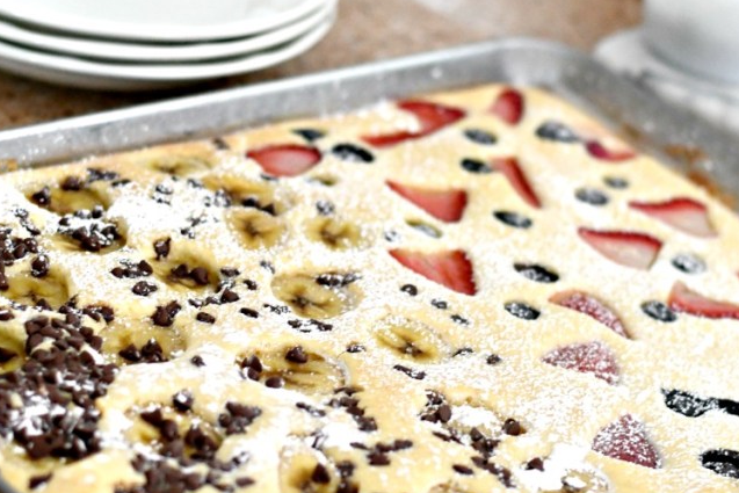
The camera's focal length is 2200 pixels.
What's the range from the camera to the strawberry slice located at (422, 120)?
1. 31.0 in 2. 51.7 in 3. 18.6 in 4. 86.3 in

1

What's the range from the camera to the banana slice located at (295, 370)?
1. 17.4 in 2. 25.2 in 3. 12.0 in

2

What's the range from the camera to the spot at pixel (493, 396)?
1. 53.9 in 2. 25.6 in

2

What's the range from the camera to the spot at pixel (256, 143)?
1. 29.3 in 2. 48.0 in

1

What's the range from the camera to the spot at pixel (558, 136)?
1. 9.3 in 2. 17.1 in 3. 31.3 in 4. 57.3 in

3

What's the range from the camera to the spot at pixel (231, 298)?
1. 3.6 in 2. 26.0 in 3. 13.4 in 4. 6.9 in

2

